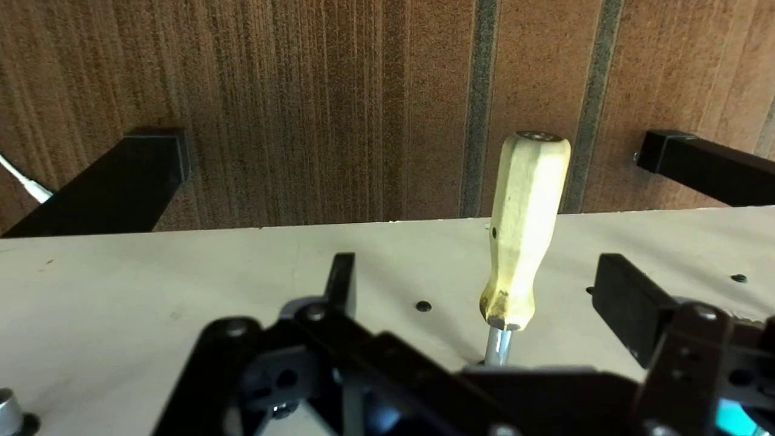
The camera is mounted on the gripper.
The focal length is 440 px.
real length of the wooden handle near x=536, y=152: 4.6in
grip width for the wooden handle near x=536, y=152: 1.3in
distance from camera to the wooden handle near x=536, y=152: 9.0in
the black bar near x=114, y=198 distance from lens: 26.2in
